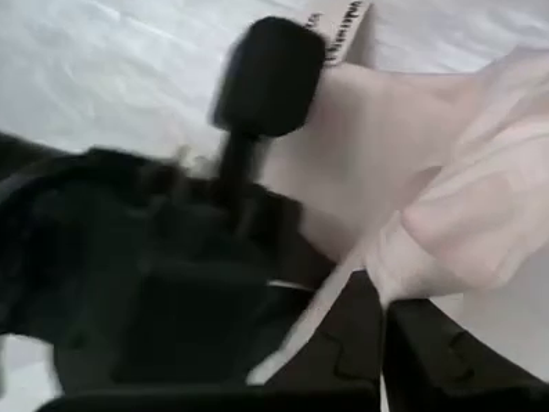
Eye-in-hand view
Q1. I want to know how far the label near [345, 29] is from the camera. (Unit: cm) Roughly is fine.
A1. 24cm

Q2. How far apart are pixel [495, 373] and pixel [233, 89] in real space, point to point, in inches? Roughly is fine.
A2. 5in

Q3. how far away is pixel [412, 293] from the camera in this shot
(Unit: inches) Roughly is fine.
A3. 4in

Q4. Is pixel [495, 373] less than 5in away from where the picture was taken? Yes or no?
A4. Yes

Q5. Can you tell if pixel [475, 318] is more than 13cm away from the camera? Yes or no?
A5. Yes

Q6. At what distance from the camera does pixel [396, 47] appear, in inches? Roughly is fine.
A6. 9in

